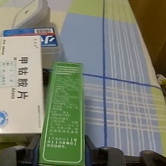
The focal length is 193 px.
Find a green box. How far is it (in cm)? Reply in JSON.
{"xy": [63, 119], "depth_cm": 12.8}
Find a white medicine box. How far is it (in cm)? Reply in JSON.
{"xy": [7, 90], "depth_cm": 18.0}
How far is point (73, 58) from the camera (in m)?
0.28
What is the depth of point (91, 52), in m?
0.30
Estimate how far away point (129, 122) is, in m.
0.22
